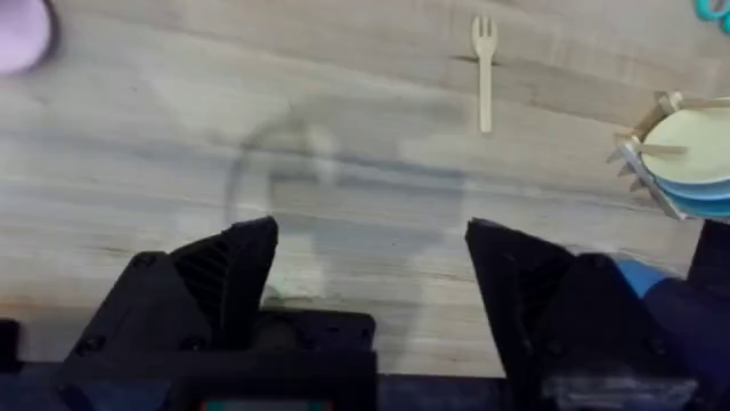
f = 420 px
Quick one: depth of the rack at (654, 150), in inches? Roughly is fine. Return JSON. Answer: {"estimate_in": 18}
Find the distance between the spot at (63, 145) and the camera. In inches, please. Roughly is fine. Return JSON. Answer: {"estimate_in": 14}
If you stretched a string from the spot at (389, 304) straight to the rack at (654, 150), how long would it be, in inches? Roughly is fine. Return JSON. Answer: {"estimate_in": 13}
Farther one, the spot at (367, 295) or the spot at (122, 126)? Return JSON. Answer: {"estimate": "spot at (367, 295)"}
what is distance of the spot at (212, 164) to the camera
In inches, please. Roughly is fine. Return JSON. Answer: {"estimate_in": 15}
